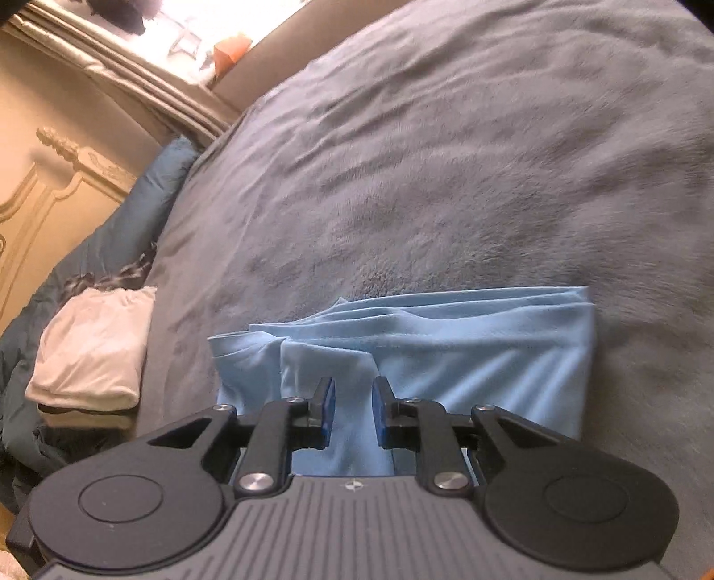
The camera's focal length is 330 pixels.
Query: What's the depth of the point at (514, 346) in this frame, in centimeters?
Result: Close to 14.2 centimeters.
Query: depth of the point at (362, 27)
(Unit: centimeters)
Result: Looks like 103.5 centimeters.
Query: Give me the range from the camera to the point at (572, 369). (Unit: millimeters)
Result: Depth: 121 millimeters.
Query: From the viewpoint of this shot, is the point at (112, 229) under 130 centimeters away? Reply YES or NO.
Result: YES
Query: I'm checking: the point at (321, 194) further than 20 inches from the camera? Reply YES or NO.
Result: NO
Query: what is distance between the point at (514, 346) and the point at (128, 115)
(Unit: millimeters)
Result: Just about 1937 millimeters.
